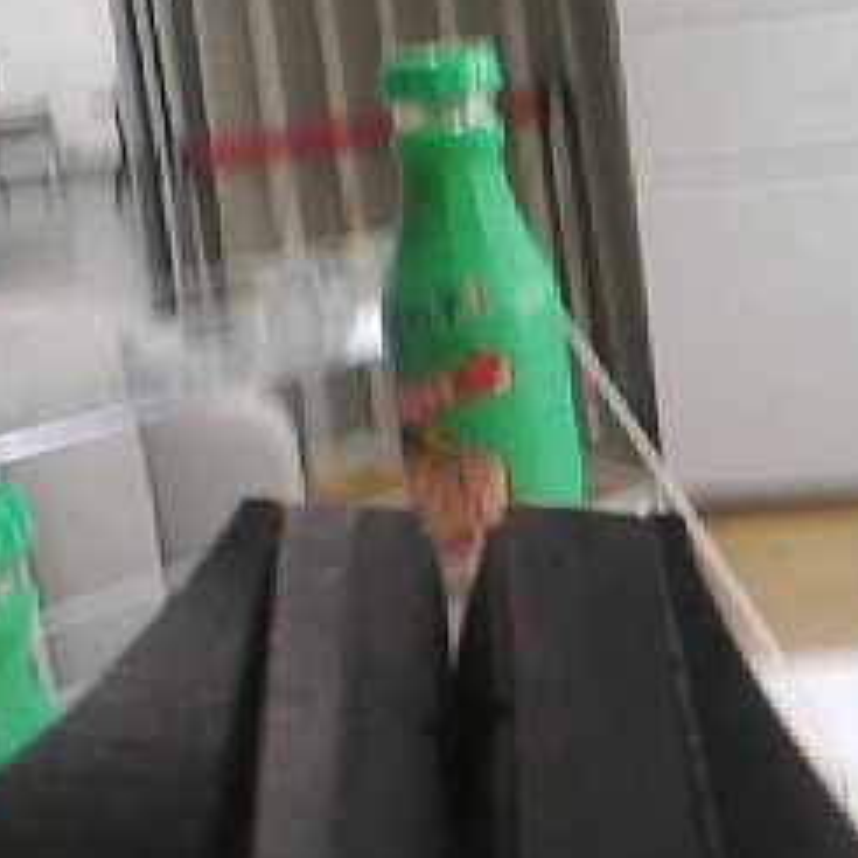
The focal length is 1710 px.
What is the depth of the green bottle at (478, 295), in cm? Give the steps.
True size ≈ 5.9 cm
Opposite edges: (384, 311), (553, 284)
Size in the image = √((553 - 384)² + (311 - 284)²) = 171 px
Distance = focal length · true size / size in the image = 1710 · 5.9 / 171 = 59.0 cm
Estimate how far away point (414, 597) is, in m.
0.104
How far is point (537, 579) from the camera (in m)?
0.102
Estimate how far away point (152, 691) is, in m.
0.089
